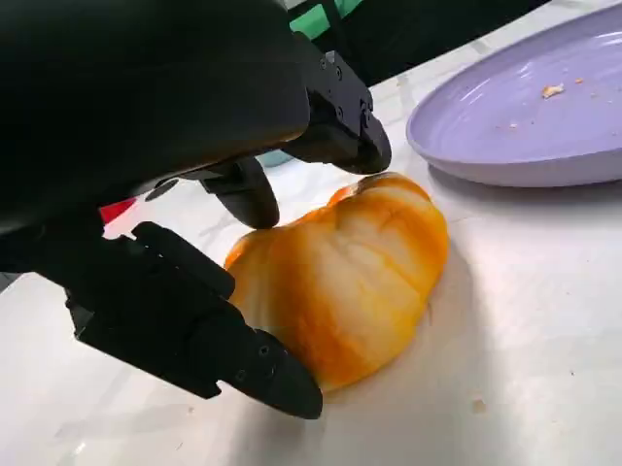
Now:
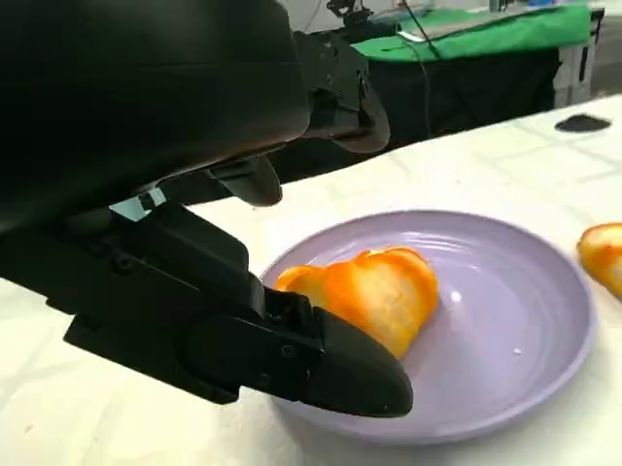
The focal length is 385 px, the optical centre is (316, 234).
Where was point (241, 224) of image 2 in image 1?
[388, 100]
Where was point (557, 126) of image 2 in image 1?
out of view
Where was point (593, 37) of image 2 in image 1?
out of view
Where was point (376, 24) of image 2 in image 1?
out of view
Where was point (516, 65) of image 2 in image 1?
out of view
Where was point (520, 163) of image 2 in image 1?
out of view
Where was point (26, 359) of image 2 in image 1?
[220, 219]
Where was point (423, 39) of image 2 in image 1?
out of view
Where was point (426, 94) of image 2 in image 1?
out of view
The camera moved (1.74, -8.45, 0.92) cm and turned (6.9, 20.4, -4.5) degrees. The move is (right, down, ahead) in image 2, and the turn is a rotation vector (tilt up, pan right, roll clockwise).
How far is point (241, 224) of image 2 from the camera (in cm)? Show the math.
Same point in image 1: (388, 100)
Lens distortion: small
With the camera's turn undone = (388, 100) rotated by (-6.9, -20.4, 4.5) degrees = (258, 152)
Disparity in y = 152 - 224 = -72 px
Pixels from centre = 152 - 234 = -82 px
Depth = (focal length × move down - pixels from centre × move ahead) / disparity = (385 × (-8.45) - (-82) × 0.92) / (-72) = (-3253.25 - (-75.44)) / (-72) = -3177.81 / (-72) = 44.1 cm
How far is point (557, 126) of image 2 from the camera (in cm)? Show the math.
Same point in image 1: out of view, so can't triangulate
Depth by eye ≈ 48.1 cm
